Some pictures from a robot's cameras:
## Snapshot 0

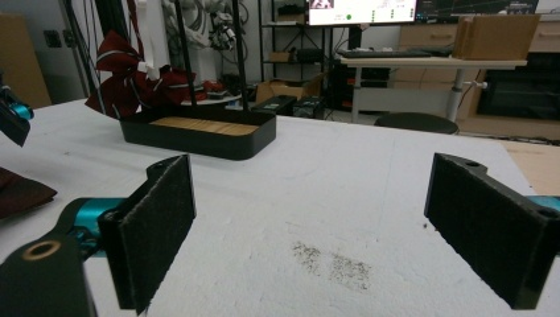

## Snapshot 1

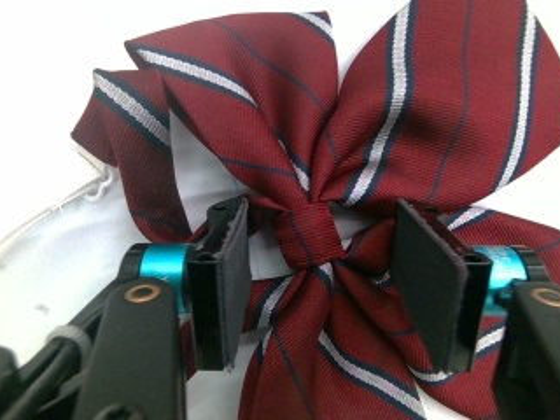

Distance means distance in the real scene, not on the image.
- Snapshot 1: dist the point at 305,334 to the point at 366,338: 0.8 in
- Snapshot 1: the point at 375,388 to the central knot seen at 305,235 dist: 2.0 in
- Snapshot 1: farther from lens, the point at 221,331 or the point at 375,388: The point at 375,388
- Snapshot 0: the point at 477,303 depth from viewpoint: 6.0 in
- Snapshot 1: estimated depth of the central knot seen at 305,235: 3.8 in
